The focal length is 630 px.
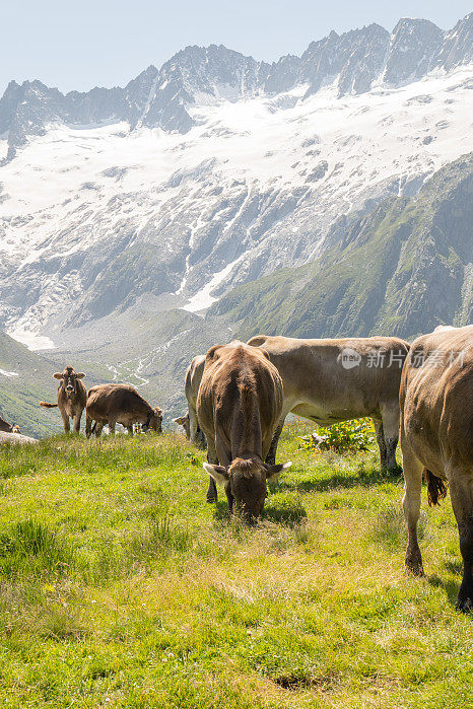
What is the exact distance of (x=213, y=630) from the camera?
21.9ft

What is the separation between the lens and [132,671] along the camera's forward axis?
600 centimetres

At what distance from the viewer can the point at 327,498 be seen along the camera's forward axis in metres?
12.5

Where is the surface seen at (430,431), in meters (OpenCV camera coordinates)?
(2.44, 0.97, 7.87)

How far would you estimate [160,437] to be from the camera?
2363 cm

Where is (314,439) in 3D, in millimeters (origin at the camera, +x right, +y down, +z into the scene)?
(2391, 2639, 19287)

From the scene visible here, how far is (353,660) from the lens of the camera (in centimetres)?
613

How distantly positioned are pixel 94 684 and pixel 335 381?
1103cm

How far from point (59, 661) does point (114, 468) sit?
10646 millimetres

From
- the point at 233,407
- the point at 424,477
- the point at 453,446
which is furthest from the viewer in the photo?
the point at 233,407

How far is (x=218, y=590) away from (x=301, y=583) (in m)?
1.04

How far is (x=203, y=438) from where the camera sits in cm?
2144

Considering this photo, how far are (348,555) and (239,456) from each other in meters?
2.63

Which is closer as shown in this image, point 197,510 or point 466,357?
point 466,357

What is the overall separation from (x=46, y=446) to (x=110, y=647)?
41.9 ft

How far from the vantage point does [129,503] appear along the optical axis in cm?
1266

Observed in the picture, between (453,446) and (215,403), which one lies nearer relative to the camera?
(453,446)

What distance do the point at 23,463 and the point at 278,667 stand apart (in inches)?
471

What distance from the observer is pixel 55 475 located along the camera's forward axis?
1559 centimetres

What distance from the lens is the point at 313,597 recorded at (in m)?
7.47

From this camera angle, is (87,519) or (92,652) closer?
(92,652)

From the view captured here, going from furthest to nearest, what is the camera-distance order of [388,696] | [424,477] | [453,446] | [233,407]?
[233,407] > [424,477] > [453,446] > [388,696]

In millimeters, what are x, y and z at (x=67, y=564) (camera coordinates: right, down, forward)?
(-2351, 2928, 8664)
